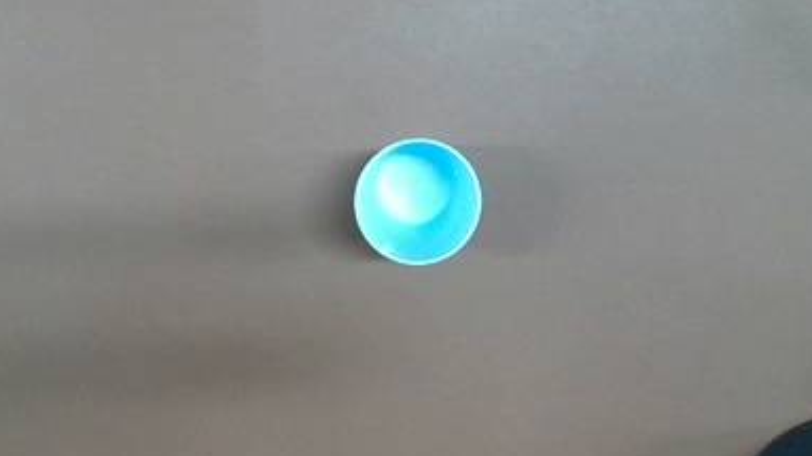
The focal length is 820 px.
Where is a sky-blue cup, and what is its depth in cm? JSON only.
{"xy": [418, 191], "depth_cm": 55.5}
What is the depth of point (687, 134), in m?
0.554
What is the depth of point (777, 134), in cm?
55.0
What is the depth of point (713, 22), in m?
0.538
